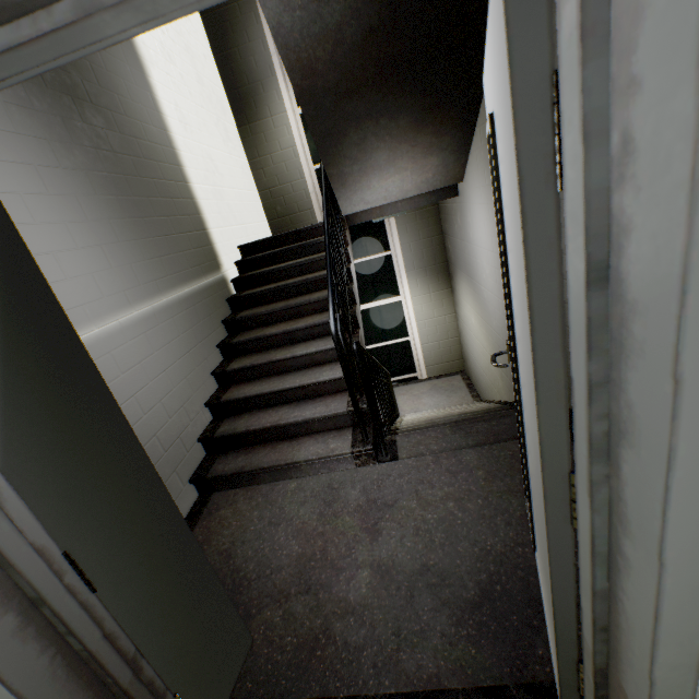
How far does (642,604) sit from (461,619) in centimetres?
120

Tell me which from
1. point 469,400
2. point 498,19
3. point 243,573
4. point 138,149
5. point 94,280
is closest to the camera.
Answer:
point 498,19

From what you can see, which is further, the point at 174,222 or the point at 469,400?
the point at 469,400

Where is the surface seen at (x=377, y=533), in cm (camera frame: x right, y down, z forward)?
(17, 110, 209)

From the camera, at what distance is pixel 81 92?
2.57 metres

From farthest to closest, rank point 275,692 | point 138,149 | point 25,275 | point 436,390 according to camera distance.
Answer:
point 436,390 > point 138,149 > point 275,692 > point 25,275

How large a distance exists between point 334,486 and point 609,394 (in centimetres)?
223

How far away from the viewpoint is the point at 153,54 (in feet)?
12.1

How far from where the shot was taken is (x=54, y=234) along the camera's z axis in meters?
2.10

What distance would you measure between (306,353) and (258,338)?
625mm

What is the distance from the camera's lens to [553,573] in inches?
37.3

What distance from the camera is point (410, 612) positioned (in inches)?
64.8

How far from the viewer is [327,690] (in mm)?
1454

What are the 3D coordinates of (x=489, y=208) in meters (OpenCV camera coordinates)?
(1.39, -1.40, 3.46)

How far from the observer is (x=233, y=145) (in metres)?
5.45

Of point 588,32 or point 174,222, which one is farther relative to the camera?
point 174,222

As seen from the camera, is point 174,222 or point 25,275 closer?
point 25,275

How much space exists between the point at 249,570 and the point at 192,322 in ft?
7.19

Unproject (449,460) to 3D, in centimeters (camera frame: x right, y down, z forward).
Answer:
(71, 79, 248)

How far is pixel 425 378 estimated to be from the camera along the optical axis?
7297mm

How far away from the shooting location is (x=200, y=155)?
4258 millimetres

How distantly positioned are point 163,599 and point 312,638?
771 mm

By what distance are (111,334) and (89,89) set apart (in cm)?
194
